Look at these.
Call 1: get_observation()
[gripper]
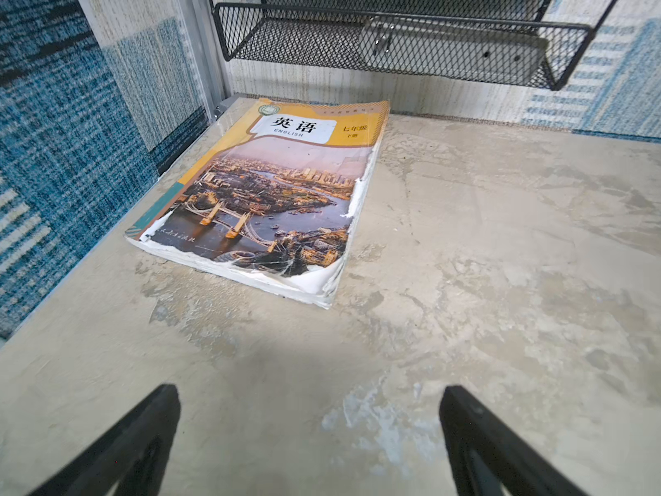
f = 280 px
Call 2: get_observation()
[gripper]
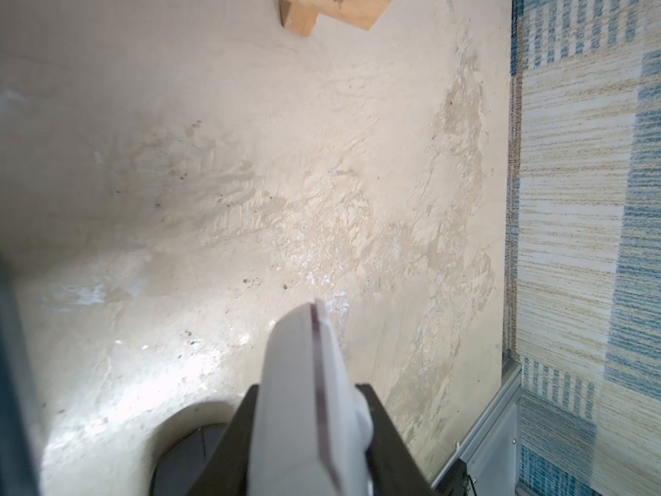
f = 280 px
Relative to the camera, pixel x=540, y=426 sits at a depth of 53.8 cm.
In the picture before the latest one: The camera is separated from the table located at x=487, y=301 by 20.4 cm.
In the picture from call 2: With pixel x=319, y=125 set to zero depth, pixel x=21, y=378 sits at -7.7 cm.
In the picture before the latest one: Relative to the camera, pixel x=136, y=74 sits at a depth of 29.3 cm.
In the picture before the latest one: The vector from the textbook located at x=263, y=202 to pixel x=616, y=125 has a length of 43.2 cm.
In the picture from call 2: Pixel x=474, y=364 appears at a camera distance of 40.9 cm.
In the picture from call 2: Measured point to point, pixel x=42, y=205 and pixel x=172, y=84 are 7.3 cm apart.
